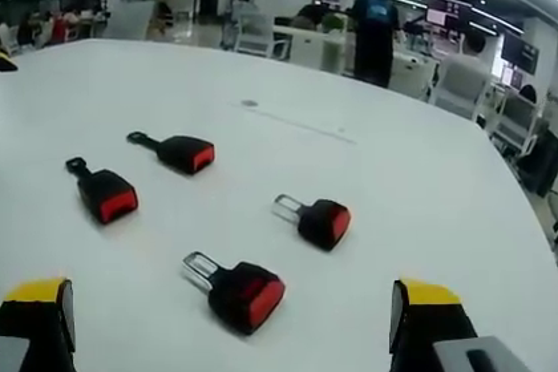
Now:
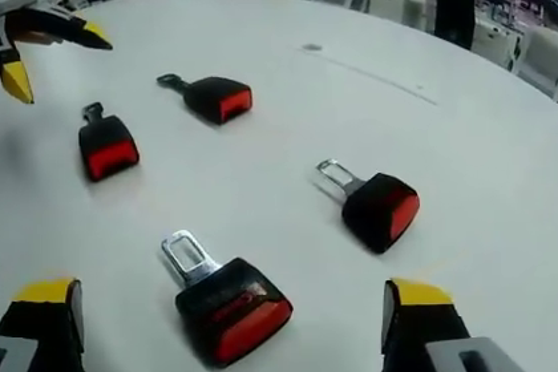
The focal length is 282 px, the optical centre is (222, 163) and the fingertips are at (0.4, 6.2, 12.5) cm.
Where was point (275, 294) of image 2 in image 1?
[273, 278]
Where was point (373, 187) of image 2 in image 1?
[318, 209]
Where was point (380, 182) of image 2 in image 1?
[321, 205]
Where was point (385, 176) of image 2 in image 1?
[324, 200]
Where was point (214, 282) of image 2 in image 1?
[231, 278]
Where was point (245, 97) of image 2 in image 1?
[209, 152]
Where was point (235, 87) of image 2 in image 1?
[201, 144]
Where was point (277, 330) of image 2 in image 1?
[277, 304]
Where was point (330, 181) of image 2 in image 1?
[285, 209]
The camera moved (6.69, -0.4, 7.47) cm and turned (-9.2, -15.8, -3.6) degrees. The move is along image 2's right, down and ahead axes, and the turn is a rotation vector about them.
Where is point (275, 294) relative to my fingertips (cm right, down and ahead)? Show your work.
Same point in image 1: (273, 278)
Lens distortion: large, but it has little effect on this depth
Corrected for the turn = (273, 278) rotated by (9.2, 15.8, 3.6) degrees = (348, 241)
Parallax in x = 348 - 275 = 73 px
Pixels from centre = 348 - 222 = 126 px
Depth = (focal length * move right - pixels from centre * move ahead) / parallax = (282 * 6.69 - 126 * 7.47) / 73 = (1886.58 - 941.22) / 73 = 945.36 / 73 = 13.0 cm
Right of the camera ≈ 2.7 cm
Down from the camera ≈ 6.7 cm
From the fingertips = (right, down, depth) - fingertips = (2.7, 6.7, 13.0) - (0.4, 6.2, 12.5) = (2.3, 0.5, 0.5) cm
Between the fingers? maybe
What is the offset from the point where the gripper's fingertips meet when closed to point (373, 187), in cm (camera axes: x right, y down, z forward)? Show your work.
Same point in image 1: (318, 209)
Lens distortion: too large to triangulate
Estimated depth ≈ 18.3 cm
Right of the camera ≈ 11.0 cm
Down from the camera ≈ 1.8 cm
From the fingertips = (right, down, depth) - fingertips = (11.0, 1.8, 18.3) - (0.4, 6.2, 12.5) = (10.6, -4.4, 5.8) cm
Between the fingers? no
